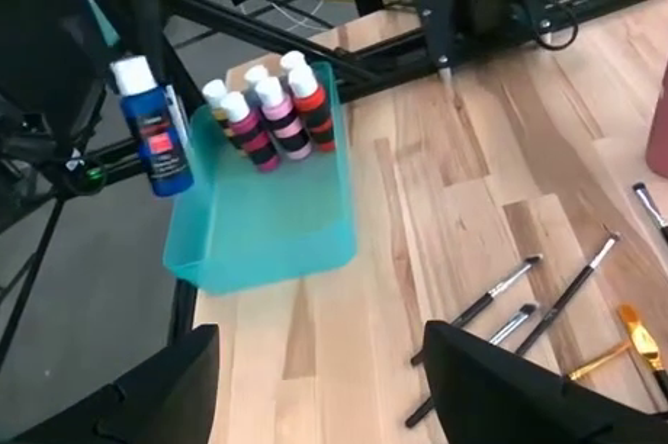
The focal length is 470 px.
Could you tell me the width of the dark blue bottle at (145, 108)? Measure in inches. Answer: 1.0 inches
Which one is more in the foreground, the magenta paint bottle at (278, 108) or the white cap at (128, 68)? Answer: the white cap
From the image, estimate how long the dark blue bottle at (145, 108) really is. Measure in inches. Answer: 3.9 inches
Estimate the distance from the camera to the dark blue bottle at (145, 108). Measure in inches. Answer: 12.9 inches
